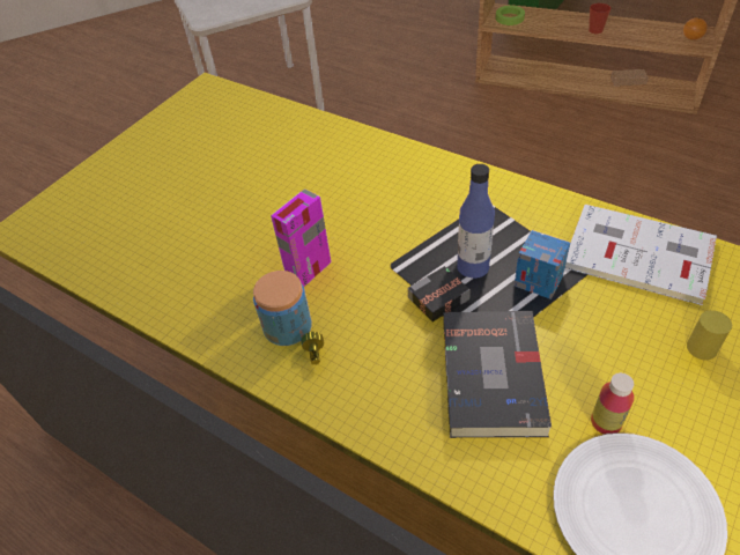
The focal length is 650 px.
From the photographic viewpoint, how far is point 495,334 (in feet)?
3.545

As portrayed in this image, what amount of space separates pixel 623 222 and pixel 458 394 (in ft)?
1.665

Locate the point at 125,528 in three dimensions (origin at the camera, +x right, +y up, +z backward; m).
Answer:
(-0.583, -0.599, -1.558)

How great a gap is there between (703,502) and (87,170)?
137.7cm

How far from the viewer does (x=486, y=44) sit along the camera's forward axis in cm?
265.6

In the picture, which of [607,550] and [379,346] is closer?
[607,550]

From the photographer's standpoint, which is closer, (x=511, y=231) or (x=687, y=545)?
(x=687, y=545)

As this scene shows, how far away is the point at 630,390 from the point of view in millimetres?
907

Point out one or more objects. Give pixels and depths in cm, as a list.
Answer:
- book (642, 253): 119.1 cm
- bottle (475, 226): 110.3 cm
- box (541, 264): 110.8 cm

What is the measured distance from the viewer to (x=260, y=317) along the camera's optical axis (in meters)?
1.090

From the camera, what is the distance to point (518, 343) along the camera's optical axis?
1065mm

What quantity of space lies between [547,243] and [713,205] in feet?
4.281

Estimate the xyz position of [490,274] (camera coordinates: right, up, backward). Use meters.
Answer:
(0.223, 0.005, -1.206)

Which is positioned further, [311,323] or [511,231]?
[511,231]

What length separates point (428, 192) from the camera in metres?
1.370

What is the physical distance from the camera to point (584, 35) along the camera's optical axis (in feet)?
7.941

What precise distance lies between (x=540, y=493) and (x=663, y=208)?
149.8 cm

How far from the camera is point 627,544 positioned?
875 mm
